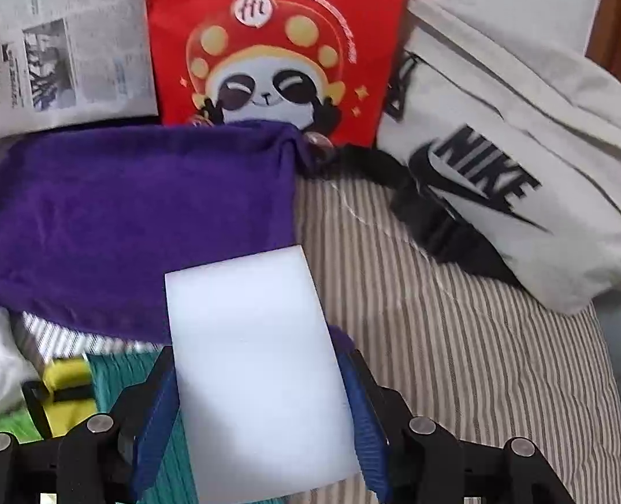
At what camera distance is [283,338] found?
0.104 m

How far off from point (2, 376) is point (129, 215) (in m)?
0.176

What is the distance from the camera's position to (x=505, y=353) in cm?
24.2

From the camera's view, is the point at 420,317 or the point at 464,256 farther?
the point at 464,256

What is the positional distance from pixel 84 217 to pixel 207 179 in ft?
0.404

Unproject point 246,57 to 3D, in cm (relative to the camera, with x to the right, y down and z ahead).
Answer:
(-5.3, -17.8, 28.5)

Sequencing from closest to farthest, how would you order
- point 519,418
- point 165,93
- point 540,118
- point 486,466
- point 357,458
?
point 486,466 < point 357,458 < point 519,418 < point 540,118 < point 165,93

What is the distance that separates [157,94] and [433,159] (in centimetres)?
27.6

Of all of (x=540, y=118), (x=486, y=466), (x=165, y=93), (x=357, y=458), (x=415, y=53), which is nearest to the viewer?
(x=486, y=466)

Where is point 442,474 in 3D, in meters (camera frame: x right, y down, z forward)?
(0.030, 0.046, 0.061)

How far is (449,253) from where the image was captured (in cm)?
28.5

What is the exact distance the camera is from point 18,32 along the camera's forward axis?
22.7 centimetres

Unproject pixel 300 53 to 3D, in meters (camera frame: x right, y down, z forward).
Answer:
(-0.004, -0.176, 0.282)

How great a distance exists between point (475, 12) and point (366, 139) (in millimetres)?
173

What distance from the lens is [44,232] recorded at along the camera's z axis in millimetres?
260

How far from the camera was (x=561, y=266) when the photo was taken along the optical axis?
0.785 ft

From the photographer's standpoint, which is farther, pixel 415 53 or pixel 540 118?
pixel 415 53

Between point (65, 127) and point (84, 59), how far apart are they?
0.088 metres

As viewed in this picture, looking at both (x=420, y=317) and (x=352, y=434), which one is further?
(x=420, y=317)

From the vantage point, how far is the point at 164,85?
30.6 centimetres

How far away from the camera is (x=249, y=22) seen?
262 millimetres

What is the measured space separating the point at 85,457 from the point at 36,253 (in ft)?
0.897

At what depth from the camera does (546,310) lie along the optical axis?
0.275 meters
